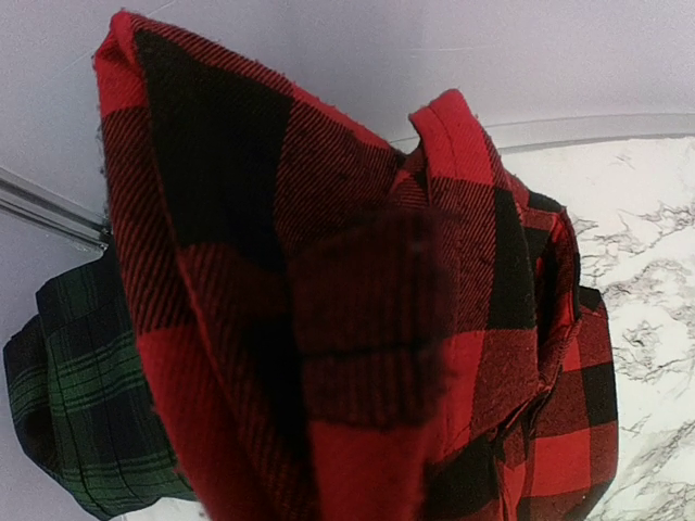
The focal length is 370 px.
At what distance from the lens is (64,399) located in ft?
0.69

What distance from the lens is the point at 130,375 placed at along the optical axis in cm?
19.8

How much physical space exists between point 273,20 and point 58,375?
0.951 feet

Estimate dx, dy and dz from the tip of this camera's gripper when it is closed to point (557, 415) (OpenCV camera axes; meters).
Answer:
(0.113, 0.029, 0.079)

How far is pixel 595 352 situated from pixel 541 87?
0.18 m

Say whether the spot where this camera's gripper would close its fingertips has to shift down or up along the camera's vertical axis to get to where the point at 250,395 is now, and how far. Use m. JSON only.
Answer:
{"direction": "up", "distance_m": 0.033}

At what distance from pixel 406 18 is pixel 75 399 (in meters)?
0.34

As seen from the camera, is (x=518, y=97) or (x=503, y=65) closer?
(x=503, y=65)

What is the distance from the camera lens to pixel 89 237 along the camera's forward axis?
0.34m

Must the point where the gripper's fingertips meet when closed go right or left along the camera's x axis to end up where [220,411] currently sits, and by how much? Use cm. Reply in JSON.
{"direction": "left", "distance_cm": 2.2}

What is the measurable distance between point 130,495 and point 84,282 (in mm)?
160

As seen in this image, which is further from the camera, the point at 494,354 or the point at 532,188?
the point at 532,188

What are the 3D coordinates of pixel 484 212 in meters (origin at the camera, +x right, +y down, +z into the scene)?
(0.034, -0.014, 0.090)

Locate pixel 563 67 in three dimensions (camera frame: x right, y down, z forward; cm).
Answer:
(14.2, -13.6, 19.6)

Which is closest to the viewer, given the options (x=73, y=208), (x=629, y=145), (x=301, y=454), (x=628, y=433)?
(x=301, y=454)

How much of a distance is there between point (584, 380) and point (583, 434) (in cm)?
3.2

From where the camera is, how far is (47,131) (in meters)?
0.20

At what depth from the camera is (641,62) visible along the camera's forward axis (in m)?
0.18

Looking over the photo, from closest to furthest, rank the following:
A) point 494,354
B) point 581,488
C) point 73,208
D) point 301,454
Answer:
point 301,454 → point 494,354 → point 581,488 → point 73,208

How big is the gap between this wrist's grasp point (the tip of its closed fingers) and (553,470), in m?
0.15

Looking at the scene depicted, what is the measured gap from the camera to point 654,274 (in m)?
0.20

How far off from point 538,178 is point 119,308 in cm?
31.1

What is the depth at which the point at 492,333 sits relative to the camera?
0.272 ft

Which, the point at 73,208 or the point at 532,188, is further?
the point at 73,208

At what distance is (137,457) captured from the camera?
186 mm

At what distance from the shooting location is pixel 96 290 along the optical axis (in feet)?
0.73

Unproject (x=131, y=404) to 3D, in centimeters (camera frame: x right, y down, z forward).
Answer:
(-14.2, 8.7, 19.4)
